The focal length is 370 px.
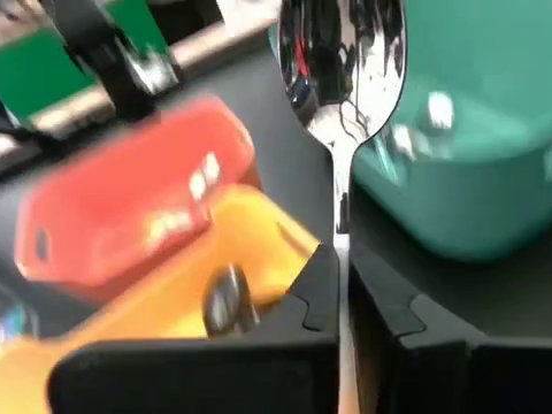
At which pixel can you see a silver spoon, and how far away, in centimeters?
[340, 69], 9.8 centimeters

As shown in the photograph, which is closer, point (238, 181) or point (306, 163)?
point (238, 181)

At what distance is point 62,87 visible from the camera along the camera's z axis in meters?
1.58

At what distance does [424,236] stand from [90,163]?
12.98 inches

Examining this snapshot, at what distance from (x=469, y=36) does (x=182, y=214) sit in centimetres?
34.1

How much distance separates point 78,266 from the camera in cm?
36.9

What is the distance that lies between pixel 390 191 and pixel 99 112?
57.7 cm

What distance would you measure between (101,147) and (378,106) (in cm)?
56.9

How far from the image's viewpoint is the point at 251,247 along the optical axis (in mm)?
302

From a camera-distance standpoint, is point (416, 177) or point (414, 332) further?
point (416, 177)

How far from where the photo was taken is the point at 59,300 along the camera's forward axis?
37.8 cm

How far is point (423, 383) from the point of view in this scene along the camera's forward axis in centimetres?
5.2

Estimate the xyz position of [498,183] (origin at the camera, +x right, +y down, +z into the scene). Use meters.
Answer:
(0.124, -0.013, 0.197)

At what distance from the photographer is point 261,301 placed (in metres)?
0.29

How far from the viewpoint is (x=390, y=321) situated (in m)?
0.06

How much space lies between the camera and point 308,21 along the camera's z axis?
0.326ft

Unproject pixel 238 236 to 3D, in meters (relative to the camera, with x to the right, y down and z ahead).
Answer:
(-0.029, 0.023, 0.296)

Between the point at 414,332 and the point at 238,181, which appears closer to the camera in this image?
the point at 414,332
